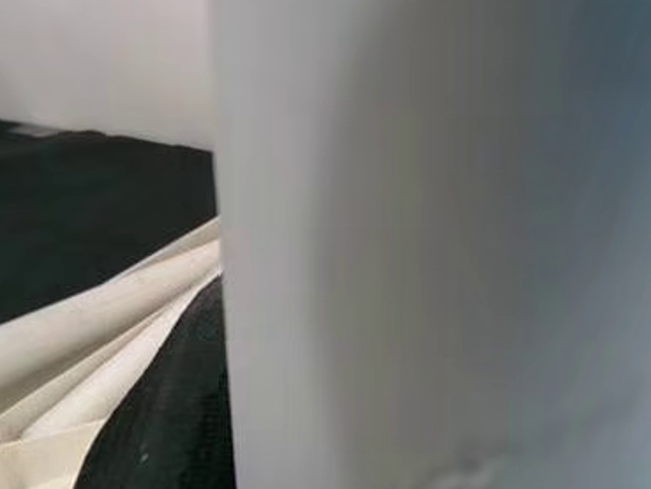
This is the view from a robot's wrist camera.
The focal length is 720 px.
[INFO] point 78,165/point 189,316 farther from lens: Point 78,165
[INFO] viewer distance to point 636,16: 44 mm
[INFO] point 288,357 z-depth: 61 mm
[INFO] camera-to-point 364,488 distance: 62 mm
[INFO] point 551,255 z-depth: 51 mm
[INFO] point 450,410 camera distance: 57 mm
